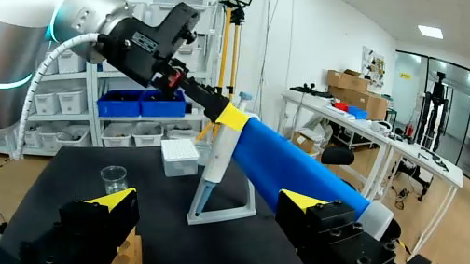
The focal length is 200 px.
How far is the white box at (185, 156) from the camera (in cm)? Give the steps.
Actual span ≈ 10.9 cm
Opposite edges: (162, 158), (199, 155)
Span in the image = √((199 - 162)² + (158 - 155)²) = 37 px
Depth = focal length × actual span / span in the image = 200 × 10.9 / 37 = 58.9 cm
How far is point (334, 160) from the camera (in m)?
1.225
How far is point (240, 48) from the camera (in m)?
2.355
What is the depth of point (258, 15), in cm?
226.8
